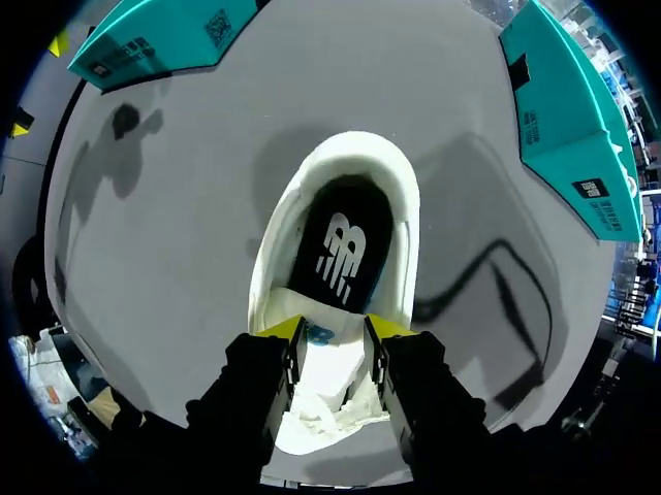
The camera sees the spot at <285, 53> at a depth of 18.1cm.
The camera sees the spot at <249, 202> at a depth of 18.7cm.
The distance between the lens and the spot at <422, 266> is 19.3cm.
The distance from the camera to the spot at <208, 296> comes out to 18.9cm.
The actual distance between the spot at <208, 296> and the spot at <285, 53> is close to 28.2cm.
